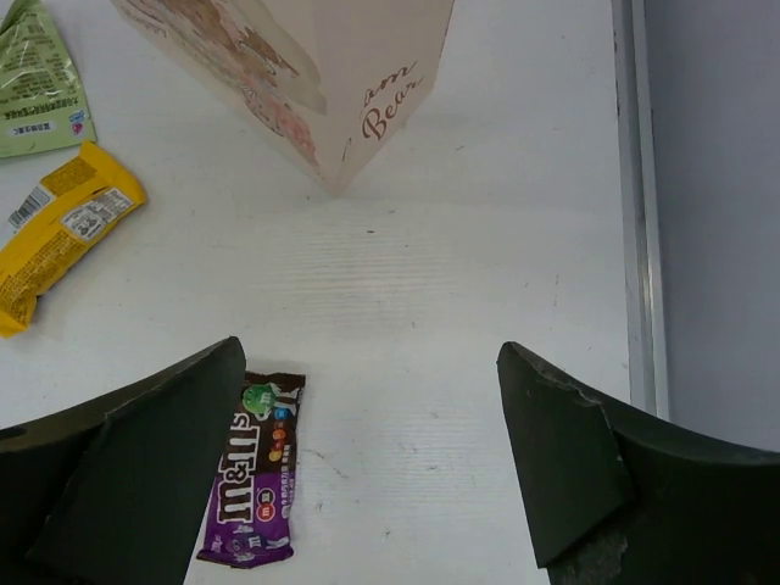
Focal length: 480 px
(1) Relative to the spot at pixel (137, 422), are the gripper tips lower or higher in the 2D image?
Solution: higher
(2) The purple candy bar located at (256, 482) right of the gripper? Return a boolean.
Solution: false
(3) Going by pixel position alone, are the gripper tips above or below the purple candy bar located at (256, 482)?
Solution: above
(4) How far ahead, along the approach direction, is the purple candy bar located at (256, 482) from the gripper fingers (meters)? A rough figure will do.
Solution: around 0.02 m
